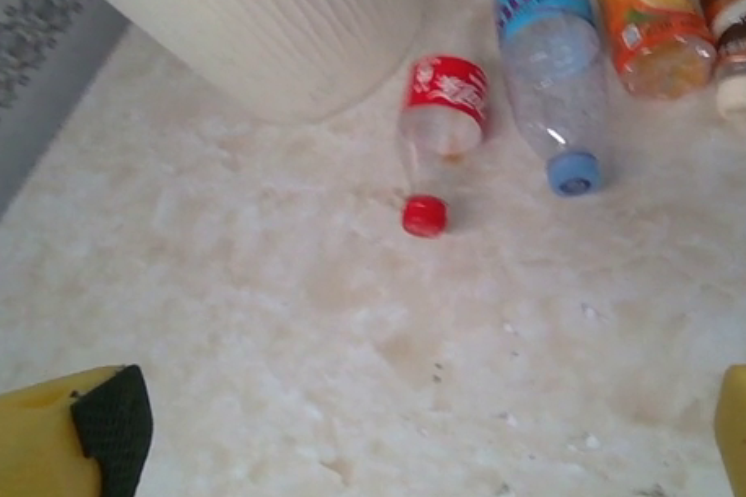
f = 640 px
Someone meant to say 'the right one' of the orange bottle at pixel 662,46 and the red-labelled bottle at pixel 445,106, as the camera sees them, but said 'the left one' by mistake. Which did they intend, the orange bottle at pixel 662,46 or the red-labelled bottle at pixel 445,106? The orange bottle.
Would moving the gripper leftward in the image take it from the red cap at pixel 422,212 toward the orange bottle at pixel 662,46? No.
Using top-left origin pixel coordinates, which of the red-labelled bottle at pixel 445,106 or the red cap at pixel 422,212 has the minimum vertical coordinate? The red-labelled bottle.
